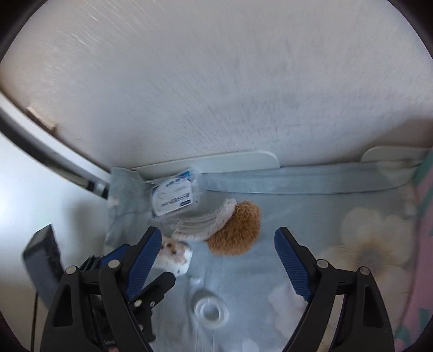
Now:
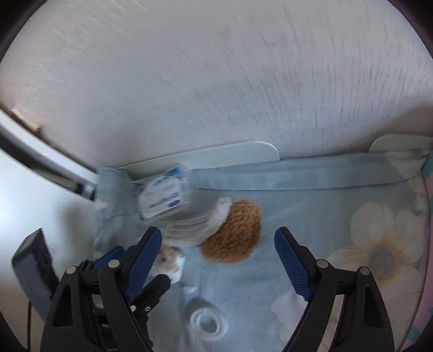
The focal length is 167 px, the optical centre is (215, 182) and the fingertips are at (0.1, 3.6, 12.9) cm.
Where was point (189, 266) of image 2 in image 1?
[196, 259]
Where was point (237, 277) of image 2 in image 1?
[239, 270]
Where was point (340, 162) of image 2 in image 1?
[334, 170]
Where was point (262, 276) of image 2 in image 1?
[261, 269]
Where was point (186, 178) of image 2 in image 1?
[195, 180]
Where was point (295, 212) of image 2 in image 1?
[291, 214]
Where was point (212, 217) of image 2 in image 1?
[219, 215]
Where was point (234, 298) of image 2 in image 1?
[235, 289]
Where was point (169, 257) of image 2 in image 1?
[179, 250]
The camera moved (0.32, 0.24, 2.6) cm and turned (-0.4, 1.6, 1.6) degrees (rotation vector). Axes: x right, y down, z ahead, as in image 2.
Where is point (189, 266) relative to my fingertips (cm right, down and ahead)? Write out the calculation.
Match in image 1: (196, 259)
Lens distortion: too large to triangulate
Depth by eye ≈ 19.4 cm
Right of the camera ≈ -3.3 cm
Down from the camera ≈ 11.0 cm
From the fingertips = (right, down, depth) − fingertips = (-3.3, 11.0, 19.4) − (0.1, 3.6, 12.9) = (-3.4, 7.4, 6.5) cm
Is that point where the fingertips would close? no
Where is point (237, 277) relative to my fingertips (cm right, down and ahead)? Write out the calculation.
Match in image 1: (239, 270)
Lens distortion: too large to triangulate
Depth by eye ≈ 15.9 cm
Right of the camera ≈ 2.4 cm
Down from the camera ≈ 10.4 cm
From the fingertips = (right, down, depth) − fingertips = (2.4, 10.4, 15.9) − (0.1, 3.6, 12.9) = (2.3, 6.8, 3.0) cm
Is that point where the fingertips would close? no
